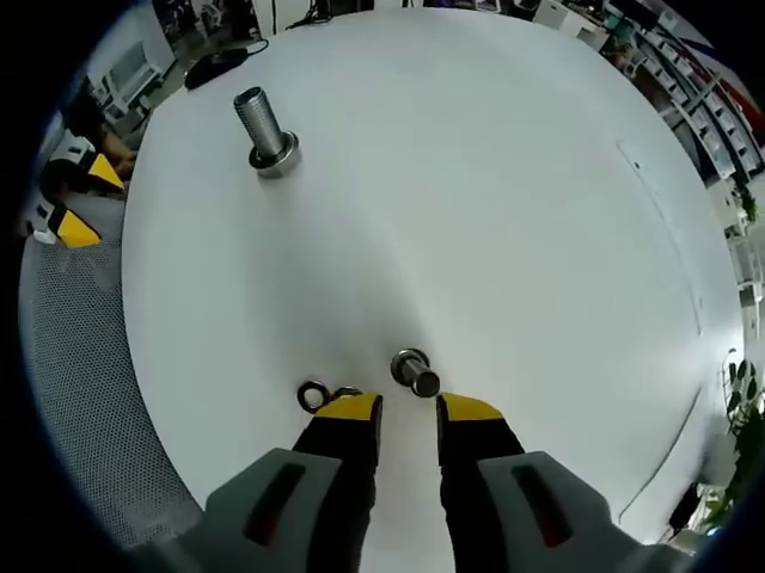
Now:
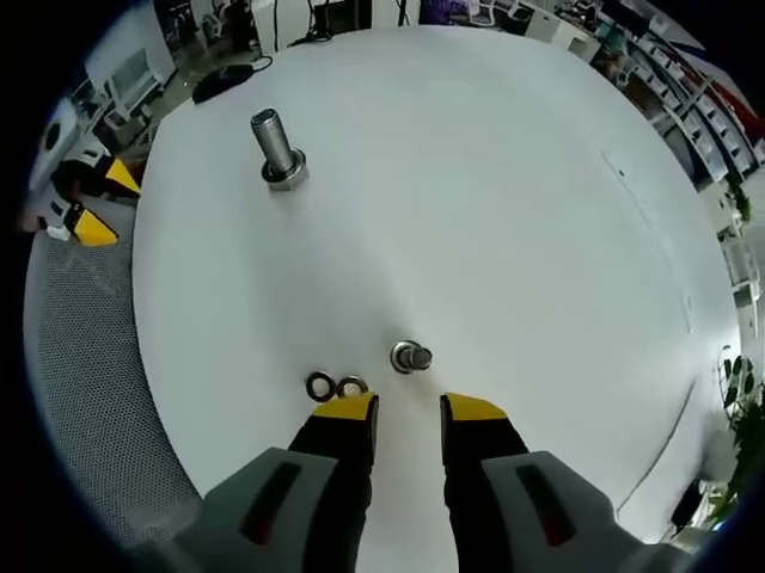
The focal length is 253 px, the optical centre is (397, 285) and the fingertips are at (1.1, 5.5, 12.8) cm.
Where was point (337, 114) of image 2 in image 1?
[336, 95]
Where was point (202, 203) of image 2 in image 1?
[191, 194]
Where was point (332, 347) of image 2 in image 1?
[327, 353]
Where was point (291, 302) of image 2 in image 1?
[282, 302]
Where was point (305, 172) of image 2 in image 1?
[298, 156]
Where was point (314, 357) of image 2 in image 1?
[310, 362]
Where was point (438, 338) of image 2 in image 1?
[444, 341]
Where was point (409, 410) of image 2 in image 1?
[411, 419]
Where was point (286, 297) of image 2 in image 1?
[277, 296]
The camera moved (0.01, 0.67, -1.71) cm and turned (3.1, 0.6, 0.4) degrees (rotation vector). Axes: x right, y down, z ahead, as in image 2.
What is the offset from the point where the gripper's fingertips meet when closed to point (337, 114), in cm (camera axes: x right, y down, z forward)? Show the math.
Same point in image 1: (336, 95)
Lens distortion: too large to triangulate
Depth ≈ 20.6 cm
Right of the camera ≈ -6.0 cm
Down from the camera ≈ -17.3 cm
From the fingertips = (right, down, depth) - fingertips = (-6.0, -17.3, 20.6) - (1.1, 5.5, 12.8) = (-7.1, -22.8, 7.8) cm
Would closing now pinch that exact spot? no
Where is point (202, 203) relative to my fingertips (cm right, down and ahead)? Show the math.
Same point in image 1: (191, 194)
Lens distortion: too large to triangulate
Depth ≈ 17.3 cm
Right of the camera ≈ -18.0 cm
Down from the camera ≈ -7.6 cm
From the fingertips = (right, down, depth) - fingertips = (-18.0, -7.6, 17.3) - (1.1, 5.5, 12.8) = (-19.1, -13.1, 4.5) cm
Would closing now pinch that exact spot? no
